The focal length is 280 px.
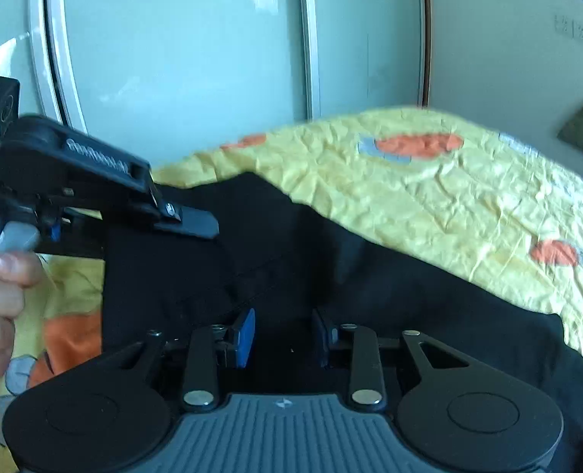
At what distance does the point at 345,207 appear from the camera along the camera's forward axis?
256 millimetres

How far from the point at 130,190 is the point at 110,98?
24.46 inches

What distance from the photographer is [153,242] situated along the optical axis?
163mm

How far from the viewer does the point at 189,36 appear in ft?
1.838

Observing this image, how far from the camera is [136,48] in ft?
1.641

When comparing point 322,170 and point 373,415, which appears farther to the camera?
point 322,170

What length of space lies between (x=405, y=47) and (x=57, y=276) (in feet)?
4.528

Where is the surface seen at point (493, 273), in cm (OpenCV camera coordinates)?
(15.9, 2.7, 18.4)

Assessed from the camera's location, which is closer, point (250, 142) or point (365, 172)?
point (365, 172)

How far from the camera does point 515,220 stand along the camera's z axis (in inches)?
9.33

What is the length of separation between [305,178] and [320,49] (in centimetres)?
71.7

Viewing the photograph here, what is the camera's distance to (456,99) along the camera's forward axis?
43.93 inches

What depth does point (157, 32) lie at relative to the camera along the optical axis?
0.510 m

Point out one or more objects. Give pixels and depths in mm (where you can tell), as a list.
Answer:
- black pants [271,255]
- yellow bedspread [440,190]: 280 mm

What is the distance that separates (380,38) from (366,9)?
14.4 centimetres

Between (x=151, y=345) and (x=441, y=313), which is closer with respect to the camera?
(x=151, y=345)

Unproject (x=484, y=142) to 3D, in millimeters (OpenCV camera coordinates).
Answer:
(359, -177, 427)

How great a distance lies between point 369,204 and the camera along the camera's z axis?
25.9 centimetres
